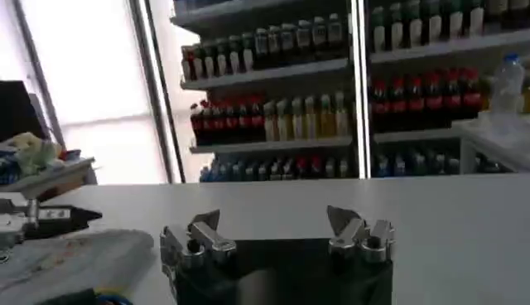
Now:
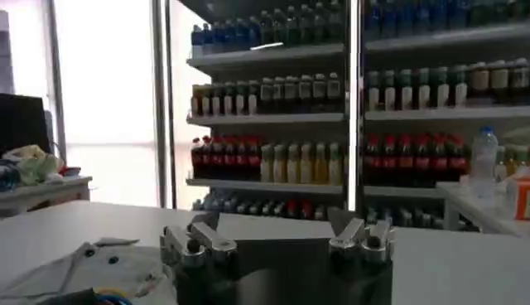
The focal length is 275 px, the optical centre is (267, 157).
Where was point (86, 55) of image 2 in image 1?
[59, 26]
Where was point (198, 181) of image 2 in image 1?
[202, 148]
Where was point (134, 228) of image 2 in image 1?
[147, 209]
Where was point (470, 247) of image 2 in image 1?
[508, 190]
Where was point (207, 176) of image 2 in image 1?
[210, 142]
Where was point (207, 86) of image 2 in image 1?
[197, 46]
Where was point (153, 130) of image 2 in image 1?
[147, 100]
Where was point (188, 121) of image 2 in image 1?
[182, 86]
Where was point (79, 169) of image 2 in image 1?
[79, 151]
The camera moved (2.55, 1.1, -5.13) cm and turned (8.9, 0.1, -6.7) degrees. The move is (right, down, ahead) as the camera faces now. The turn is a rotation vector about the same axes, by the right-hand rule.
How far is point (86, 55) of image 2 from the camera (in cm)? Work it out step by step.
Same point in image 1: (59, 26)
Lens distortion: small
Corrected for the turn = (59, 26) rotated by (-8.9, -0.1, 6.7) degrees = (85, 54)
Shift in x = 85 - 86 = -1 px, too small to triangulate
Estimated depth ≈ 257.8 cm
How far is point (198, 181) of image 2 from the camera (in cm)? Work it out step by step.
Same point in image 1: (202, 148)
Lens distortion: small
Corrected for the turn = (202, 148) rotated by (-8.9, -0.1, 6.7) degrees = (200, 183)
Shift in x = 200 - 198 = 2 px, too small to triangulate
Estimated depth ≈ 158.1 cm
